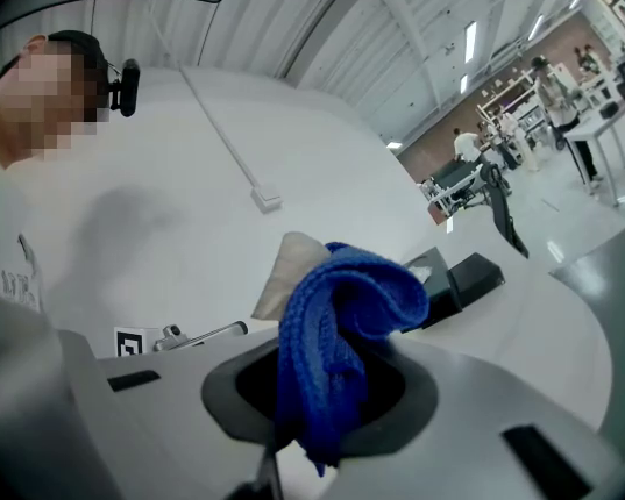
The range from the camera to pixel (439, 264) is 377 mm.
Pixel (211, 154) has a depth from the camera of 581 mm.
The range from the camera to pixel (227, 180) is 581 mm.
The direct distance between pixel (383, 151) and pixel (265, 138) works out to 1467 mm.
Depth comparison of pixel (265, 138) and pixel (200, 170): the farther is pixel (265, 138).
